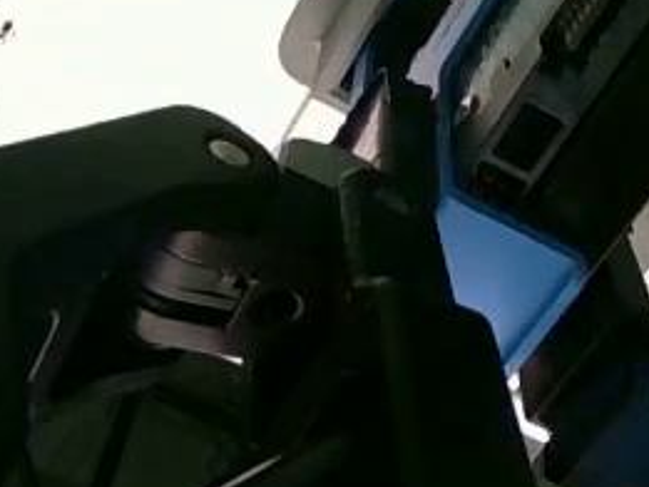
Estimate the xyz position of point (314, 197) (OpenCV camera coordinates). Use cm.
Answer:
(-0.1, -0.5, 11.3)

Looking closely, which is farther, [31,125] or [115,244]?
[31,125]

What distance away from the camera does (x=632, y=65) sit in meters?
0.106

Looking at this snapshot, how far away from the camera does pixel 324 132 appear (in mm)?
286

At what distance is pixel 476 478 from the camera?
7.5 cm

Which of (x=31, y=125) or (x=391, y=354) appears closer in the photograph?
(x=391, y=354)

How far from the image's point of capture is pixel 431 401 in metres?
0.081

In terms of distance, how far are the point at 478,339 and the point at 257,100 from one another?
19.9 centimetres

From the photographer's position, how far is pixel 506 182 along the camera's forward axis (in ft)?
0.383

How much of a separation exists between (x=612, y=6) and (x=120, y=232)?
0.058 metres

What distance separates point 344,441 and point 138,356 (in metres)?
0.030

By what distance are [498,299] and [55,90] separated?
0.652ft

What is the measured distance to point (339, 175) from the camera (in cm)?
11.8

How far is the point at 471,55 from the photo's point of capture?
137 mm

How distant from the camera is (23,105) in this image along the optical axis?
0.947 feet

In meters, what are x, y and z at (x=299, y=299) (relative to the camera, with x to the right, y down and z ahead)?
(-0.003, 0.006, 0.108)

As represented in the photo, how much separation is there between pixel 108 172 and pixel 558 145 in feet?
0.167

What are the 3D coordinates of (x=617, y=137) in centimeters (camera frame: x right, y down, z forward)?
(3.4, -1.2, 11.1)

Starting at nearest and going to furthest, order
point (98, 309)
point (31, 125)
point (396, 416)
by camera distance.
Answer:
point (396, 416)
point (98, 309)
point (31, 125)

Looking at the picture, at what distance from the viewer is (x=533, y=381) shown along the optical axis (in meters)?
0.139

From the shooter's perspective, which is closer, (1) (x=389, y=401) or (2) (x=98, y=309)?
(1) (x=389, y=401)

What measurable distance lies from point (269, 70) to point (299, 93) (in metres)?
0.011

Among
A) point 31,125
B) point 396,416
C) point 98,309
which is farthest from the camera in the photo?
point 31,125
